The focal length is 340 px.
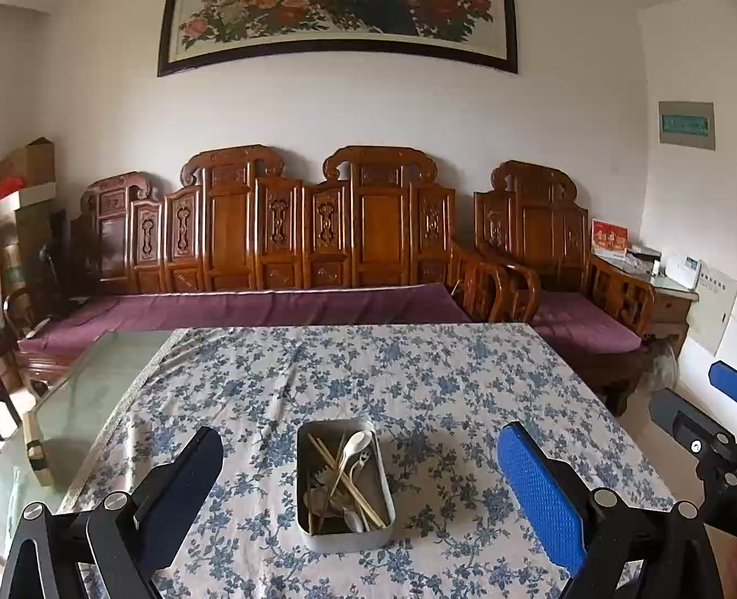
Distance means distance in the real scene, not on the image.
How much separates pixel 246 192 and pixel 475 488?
1.482 meters

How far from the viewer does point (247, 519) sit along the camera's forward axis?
382 millimetres

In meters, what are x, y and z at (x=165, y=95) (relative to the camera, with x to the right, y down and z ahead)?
(-1.018, -1.080, 1.291)

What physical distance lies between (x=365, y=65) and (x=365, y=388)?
1464 millimetres

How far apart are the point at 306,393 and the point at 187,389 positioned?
26.7 centimetres

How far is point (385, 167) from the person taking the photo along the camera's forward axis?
1.493 meters

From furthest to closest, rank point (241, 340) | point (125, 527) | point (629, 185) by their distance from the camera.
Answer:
point (629, 185), point (241, 340), point (125, 527)

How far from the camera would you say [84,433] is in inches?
18.65

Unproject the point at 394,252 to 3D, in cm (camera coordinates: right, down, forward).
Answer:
(12.0, -21.8, 156.1)

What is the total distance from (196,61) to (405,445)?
185.1 cm

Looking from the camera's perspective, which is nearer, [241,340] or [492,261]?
[241,340]

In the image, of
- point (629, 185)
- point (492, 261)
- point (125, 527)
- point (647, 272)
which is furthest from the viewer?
point (629, 185)

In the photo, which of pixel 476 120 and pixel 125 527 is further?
pixel 476 120

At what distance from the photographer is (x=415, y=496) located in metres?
0.438

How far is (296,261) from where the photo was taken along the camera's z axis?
1535 mm

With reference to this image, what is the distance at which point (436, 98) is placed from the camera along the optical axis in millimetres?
1425

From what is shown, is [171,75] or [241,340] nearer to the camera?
[241,340]

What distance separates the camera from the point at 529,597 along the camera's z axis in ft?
0.868

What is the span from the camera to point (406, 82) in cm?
139.2

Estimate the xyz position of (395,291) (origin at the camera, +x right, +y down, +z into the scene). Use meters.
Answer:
(0.118, -0.037, 1.508)

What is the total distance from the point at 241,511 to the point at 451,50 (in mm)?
1875

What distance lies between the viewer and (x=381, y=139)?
1.488 meters

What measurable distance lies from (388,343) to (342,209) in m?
0.857
